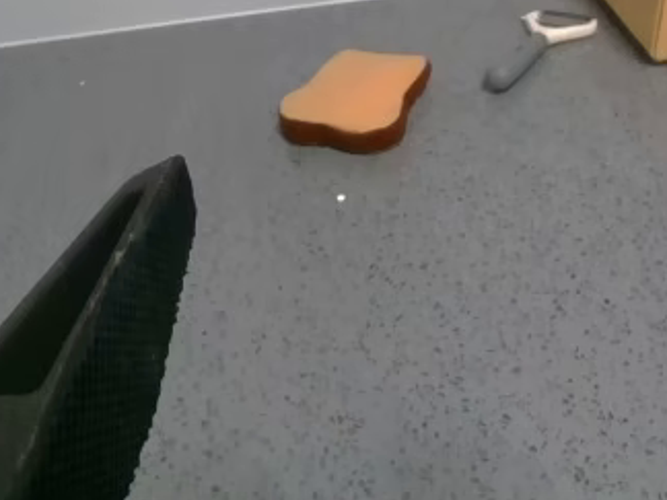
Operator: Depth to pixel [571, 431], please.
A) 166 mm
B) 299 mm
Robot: B
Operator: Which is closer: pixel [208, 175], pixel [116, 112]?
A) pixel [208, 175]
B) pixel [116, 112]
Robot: A
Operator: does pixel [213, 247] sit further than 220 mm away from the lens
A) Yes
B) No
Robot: A
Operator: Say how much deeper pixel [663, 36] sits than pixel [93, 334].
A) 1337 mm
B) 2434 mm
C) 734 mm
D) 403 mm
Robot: D
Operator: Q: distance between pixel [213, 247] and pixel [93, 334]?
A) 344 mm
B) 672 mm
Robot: A
